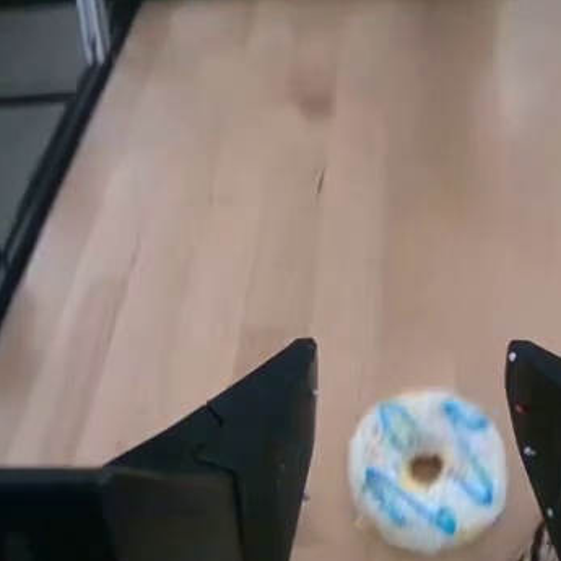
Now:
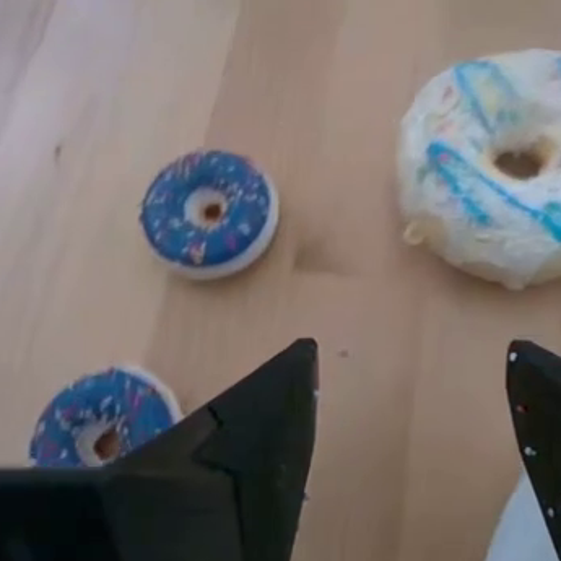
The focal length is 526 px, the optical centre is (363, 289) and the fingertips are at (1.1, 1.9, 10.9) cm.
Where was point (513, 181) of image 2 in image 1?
[418, 492]
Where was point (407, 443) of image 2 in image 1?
out of view
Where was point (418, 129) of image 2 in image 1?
[360, 456]
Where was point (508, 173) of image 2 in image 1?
[417, 480]
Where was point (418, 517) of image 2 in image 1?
out of view
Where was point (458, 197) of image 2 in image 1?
[385, 507]
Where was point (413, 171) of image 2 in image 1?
[358, 483]
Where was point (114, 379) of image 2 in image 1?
out of view
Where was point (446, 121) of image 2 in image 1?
[376, 451]
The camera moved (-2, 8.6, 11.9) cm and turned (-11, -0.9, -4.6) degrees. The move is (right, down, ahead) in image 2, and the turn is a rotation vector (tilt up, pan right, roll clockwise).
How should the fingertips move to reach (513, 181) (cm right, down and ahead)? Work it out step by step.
In image 1: (418, 492)
Lens distortion: small
With the camera's turn undone = (418, 492) rotated by (11, 0.9, 4.6) degrees = (412, 387)
Disparity in y = 387 - 181 = 206 px
Pixels from centre = 387 - 289 = 98 px
Depth = (focal length · move down - pixels from centre · move ahead) / disparity = (526 · 8.6 - 98 · 11.9) / 206 = (4523.6 - 1166.2) / 206 = 3357.4 / 206 = 16.3 cm
Right of the camera = (x - centre x) · depth / focal length = (513 - 363) · 16.3 / 526 = 4.6 cm
Down from the camera = (y - centre y) · depth / focal length = (181 - 289) · 16.3 / 526 = -3.3 cm
Offset = (right, down, depth) - fingertips = (4.6, -3.3, 16.3) - (1.1, 1.9, 10.9) = (3.5, -5.2, 5.4) cm
Between the fingers? no
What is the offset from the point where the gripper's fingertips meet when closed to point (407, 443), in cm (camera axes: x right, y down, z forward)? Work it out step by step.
In image 1: out of view, so can't triangulate
Depth by eye ≈ 16.5 cm
Right of the camera = (x - centre x) · depth / focal length = (407 - 363) · 16.5 / 526 = 1.4 cm
Down from the camera = (y - centre y) · depth / focal length = (443 - 289) · 16.5 / 526 = 4.8 cm
Offset = (right, down, depth) - fingertips = (1.4, 4.8, 16.5) - (1.1, 1.9, 10.9) = (0.3, 2.9, 5.6) cm
Between the fingers? no
